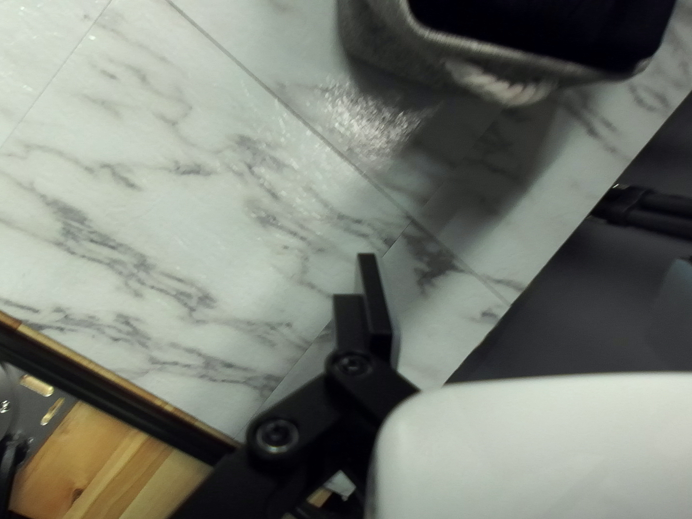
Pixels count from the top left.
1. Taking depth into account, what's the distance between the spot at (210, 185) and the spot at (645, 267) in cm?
40.9 centimetres.
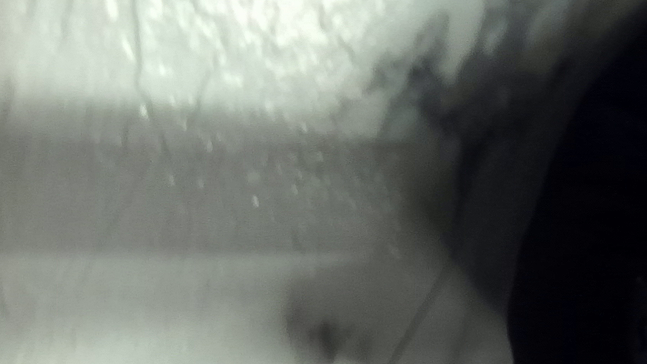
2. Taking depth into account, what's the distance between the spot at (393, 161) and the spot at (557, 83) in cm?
4.2 centimetres.
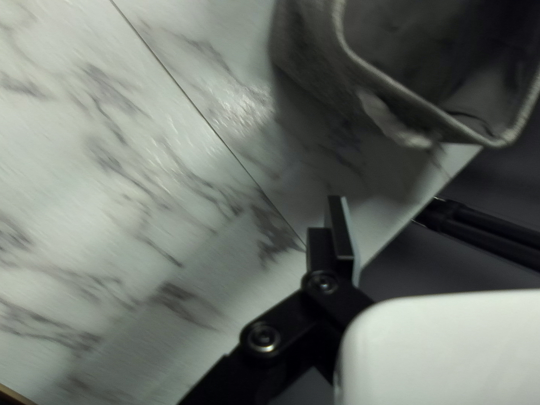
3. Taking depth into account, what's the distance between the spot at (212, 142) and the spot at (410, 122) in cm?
17.3 centimetres.
